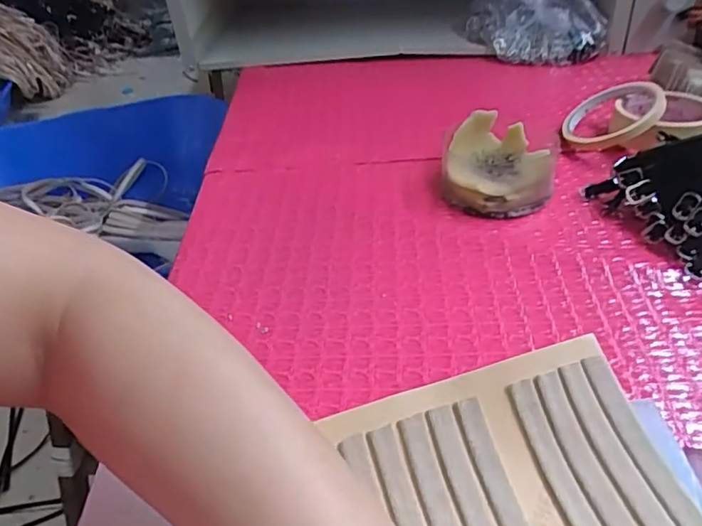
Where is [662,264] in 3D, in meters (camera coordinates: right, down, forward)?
(0.222, 0.001, 0.409)

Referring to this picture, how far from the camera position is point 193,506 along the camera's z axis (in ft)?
0.567

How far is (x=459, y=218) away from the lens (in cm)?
47.4

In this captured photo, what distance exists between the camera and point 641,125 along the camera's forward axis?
1.655ft

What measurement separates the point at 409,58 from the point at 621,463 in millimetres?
660

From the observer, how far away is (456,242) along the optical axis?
441mm

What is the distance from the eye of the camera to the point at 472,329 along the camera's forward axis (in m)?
0.374

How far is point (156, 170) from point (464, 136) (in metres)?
0.775

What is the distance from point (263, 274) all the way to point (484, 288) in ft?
0.546

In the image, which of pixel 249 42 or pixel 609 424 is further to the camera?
pixel 249 42

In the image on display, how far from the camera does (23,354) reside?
194 millimetres

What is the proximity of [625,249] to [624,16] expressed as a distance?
0.440 meters

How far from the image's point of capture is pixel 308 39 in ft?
3.217

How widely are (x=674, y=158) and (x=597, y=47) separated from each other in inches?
14.19

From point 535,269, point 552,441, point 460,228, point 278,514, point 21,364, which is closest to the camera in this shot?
point 278,514

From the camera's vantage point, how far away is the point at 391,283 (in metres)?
0.412

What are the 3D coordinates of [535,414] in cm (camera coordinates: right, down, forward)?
(7.9, 6.5, 24.6)

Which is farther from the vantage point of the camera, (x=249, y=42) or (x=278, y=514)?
(x=249, y=42)

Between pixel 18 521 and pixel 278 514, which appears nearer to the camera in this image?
pixel 278 514

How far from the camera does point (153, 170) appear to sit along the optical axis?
1.116 meters

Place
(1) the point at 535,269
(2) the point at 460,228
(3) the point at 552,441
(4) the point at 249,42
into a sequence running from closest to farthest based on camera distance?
(3) the point at 552,441 < (1) the point at 535,269 < (2) the point at 460,228 < (4) the point at 249,42

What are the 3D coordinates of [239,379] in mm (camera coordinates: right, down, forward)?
(-37, 39, 189)

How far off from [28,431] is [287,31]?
0.983 meters
